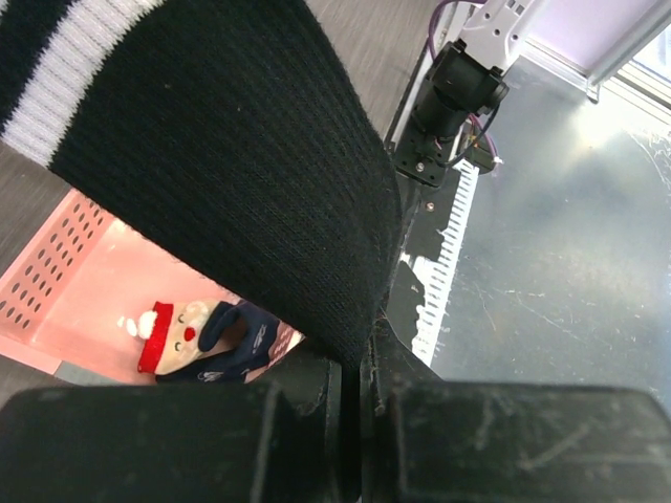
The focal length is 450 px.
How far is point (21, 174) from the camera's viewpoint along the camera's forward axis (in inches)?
17.29

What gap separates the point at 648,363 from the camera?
561mm

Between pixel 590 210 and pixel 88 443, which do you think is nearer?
pixel 88 443

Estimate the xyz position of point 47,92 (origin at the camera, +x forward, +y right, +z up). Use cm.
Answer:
(7.1, -4.4, 2.4)

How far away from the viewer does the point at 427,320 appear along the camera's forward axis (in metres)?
0.496

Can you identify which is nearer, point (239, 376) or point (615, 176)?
point (239, 376)

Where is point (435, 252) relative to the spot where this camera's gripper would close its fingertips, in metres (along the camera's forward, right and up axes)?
(0.387, 0.115, 0.018)

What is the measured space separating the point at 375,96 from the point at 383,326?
21.72 inches

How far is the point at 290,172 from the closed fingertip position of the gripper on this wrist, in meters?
0.070

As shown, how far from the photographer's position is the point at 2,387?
1.205 feet

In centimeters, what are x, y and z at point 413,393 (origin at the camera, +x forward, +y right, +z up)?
(3.4, 0.6, -1.1)

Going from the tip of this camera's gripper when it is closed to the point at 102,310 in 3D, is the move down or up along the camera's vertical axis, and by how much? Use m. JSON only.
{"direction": "down", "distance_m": 0.033}

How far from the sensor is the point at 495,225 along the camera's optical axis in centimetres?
57.9

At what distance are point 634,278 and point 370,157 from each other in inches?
26.14

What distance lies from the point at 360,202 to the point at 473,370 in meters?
0.434

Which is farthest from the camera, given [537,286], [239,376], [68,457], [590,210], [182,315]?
[590,210]

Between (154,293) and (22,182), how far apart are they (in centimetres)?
16.5

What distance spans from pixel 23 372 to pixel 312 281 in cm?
38.5

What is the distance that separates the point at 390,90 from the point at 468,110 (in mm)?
141

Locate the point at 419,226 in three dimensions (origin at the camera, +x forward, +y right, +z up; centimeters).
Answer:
(54.5, 10.3, 3.0)

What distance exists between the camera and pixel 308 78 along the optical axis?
0.087 metres

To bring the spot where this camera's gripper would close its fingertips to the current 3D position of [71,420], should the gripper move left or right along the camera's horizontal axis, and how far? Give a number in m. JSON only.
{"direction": "left", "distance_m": 0.024}

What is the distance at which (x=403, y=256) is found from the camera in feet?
1.707

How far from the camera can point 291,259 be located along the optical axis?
3.60 inches

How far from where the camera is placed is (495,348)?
50.5cm

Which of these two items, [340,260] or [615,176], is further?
[615,176]

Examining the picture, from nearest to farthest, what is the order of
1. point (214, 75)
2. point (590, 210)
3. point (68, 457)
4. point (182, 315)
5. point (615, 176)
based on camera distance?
point (68, 457) → point (214, 75) → point (182, 315) → point (590, 210) → point (615, 176)
